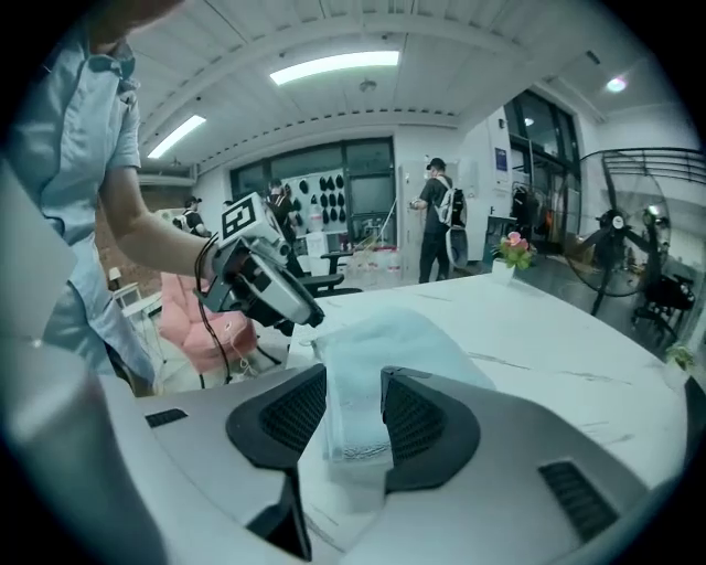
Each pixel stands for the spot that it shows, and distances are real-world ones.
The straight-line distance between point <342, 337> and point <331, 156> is 12 ft.
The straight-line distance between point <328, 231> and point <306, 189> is 3 ft.
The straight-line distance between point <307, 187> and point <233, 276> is 12 ft.
